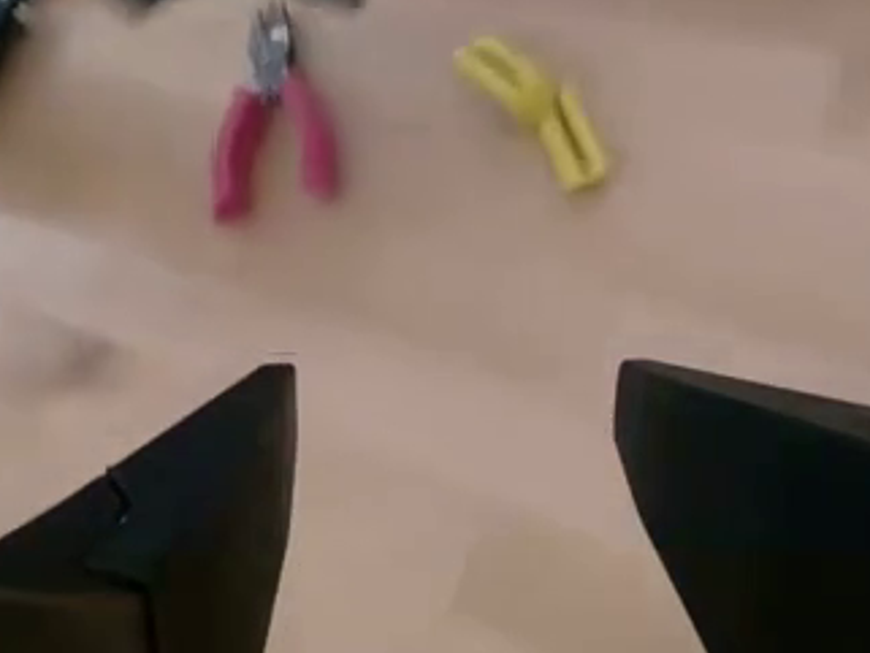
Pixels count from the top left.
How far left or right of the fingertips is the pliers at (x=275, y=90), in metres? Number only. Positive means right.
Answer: -0.07
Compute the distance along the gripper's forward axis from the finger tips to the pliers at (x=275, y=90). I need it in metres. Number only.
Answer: 0.37
